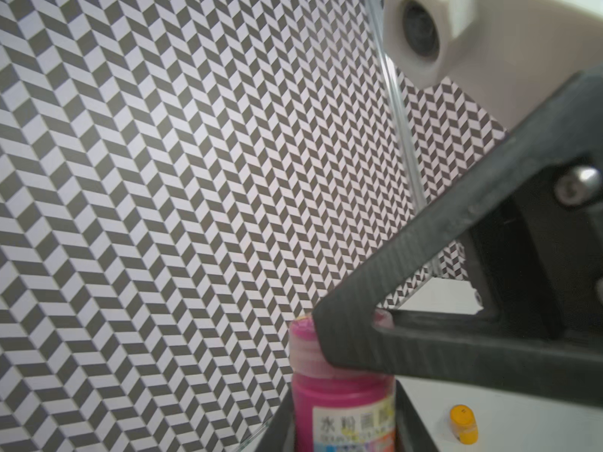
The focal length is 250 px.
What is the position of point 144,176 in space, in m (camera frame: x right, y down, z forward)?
(-0.245, -0.071, 0.443)

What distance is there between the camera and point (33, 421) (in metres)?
0.375

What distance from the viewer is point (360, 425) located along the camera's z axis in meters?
0.061

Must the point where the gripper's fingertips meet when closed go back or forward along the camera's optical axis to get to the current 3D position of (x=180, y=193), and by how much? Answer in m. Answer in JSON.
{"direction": "forward", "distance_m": 0.373}

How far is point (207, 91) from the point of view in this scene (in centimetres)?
49.0

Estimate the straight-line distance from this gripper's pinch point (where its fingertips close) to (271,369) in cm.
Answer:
49.1

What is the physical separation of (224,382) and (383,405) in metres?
0.505

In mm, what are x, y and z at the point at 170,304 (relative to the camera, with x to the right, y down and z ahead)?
(-216, 128, 450)

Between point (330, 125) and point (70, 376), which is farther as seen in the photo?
point (330, 125)

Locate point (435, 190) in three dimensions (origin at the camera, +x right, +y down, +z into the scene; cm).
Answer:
(39.4, -9.5, 70.0)

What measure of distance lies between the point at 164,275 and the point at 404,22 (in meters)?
0.464

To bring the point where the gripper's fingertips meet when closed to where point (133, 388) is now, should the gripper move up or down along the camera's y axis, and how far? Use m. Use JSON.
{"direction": "down", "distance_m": 0.187}

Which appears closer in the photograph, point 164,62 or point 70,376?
point 70,376

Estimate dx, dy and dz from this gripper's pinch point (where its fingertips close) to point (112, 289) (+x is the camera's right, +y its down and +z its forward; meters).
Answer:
(-0.295, 0.036, 0.328)

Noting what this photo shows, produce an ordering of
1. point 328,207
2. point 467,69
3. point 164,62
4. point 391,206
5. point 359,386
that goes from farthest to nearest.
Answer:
point 391,206 → point 328,207 → point 164,62 → point 467,69 → point 359,386

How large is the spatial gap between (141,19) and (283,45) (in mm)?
245

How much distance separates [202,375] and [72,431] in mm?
171

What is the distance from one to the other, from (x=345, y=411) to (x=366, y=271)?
0.035m

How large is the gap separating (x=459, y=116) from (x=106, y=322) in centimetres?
80.4

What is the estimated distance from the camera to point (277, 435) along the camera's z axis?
2.69 inches

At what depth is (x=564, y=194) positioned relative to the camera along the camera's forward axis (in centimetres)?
5.0

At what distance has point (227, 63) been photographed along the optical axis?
50.7cm

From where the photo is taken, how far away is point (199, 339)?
467 millimetres

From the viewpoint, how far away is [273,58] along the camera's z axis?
1.797 ft

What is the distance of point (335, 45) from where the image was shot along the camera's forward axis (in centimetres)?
61.9

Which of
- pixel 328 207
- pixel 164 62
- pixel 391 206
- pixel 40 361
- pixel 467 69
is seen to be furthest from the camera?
pixel 391 206

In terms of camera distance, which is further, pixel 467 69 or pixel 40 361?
pixel 40 361
